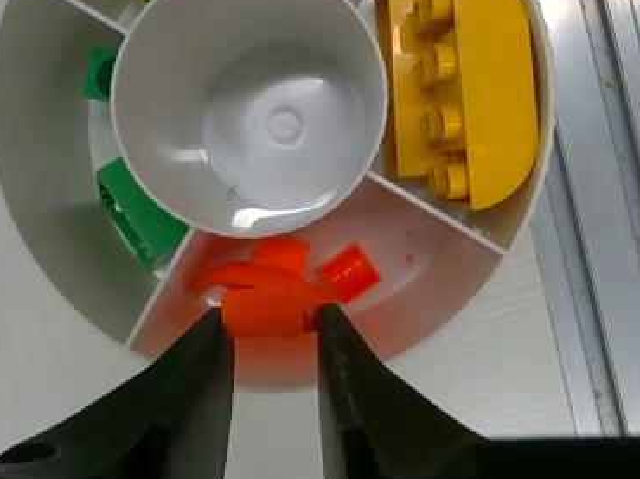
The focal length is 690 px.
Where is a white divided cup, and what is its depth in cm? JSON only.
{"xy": [251, 83], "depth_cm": 24.3}
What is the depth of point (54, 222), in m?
0.20
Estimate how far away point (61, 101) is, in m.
0.22
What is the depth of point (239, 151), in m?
0.25
